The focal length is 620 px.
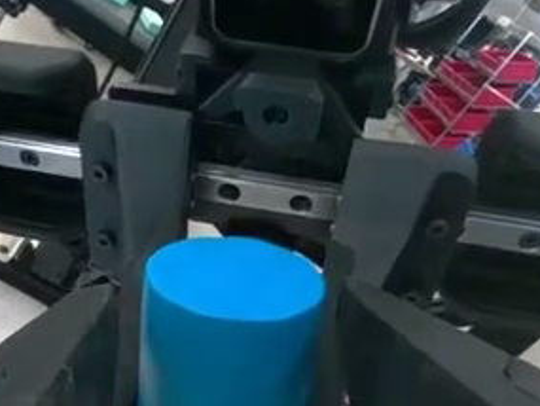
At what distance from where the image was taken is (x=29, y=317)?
491 mm

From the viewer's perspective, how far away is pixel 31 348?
0.073 m

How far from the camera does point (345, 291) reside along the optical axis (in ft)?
0.342

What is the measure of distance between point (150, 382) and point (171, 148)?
6.7 cm

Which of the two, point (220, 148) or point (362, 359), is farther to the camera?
point (220, 148)

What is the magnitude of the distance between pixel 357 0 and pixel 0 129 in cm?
10.8

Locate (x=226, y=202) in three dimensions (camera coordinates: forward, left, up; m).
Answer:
(0.172, 0.013, 0.000)

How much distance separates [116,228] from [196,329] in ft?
0.240

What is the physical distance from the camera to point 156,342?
9.8 cm

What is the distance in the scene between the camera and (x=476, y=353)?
80 millimetres

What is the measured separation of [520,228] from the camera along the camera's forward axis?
0.169m

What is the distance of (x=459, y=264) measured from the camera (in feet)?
0.620

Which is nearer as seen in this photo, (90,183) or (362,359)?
(362,359)

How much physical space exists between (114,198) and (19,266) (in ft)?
1.283

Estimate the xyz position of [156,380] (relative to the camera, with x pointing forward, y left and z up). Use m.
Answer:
(0.100, 0.019, -0.029)

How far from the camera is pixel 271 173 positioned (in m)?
0.172

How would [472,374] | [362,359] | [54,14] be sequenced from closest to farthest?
[472,374] → [362,359] → [54,14]

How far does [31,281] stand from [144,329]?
446mm

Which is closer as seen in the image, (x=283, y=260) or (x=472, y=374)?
(x=472, y=374)

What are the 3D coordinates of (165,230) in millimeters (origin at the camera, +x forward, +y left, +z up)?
(152, 26, -7)

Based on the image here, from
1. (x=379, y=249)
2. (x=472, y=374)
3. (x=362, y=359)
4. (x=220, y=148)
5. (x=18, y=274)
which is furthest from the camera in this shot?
(x=18, y=274)

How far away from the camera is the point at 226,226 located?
0.178 meters
